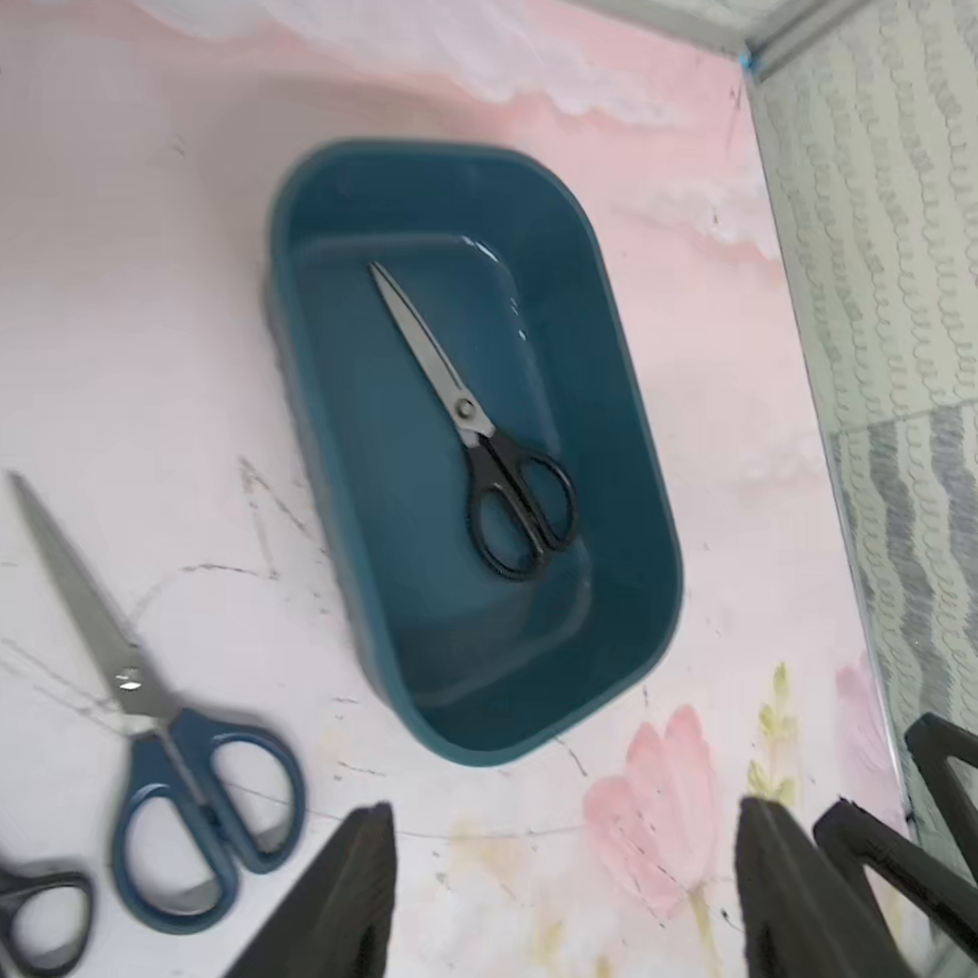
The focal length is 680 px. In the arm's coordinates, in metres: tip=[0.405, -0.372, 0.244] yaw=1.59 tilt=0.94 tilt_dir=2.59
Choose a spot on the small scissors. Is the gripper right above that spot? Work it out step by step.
Small scissors: at (173, 772)
Where the gripper would land: (233, 732)
Error right in the image: about -0.019 m
Error up in the image: about -0.012 m
Image right, in the arm's axes = (cos(yaw), sin(yaw)) = (cos(1.59), sin(1.59)) = (-0.019, 1.000)
Image up, in the arm's axes = (-sin(yaw), cos(yaw)) = (-1.000, -0.019)
Move = error right * image right + error up * image up = -0.019 * (-0.019, 1.000) + (-0.012) * (-1.000, -0.019) = (0.012, -0.019) m
New position = tip + move = (0.405, -0.372) + (0.012, -0.019) = (0.417, -0.391) m
Distance to move = sqrt(0.012^2 + (-0.019)^2) = 0.022 m
Lined up (within 0.02 m)? 0.022 >= 0.02, so no
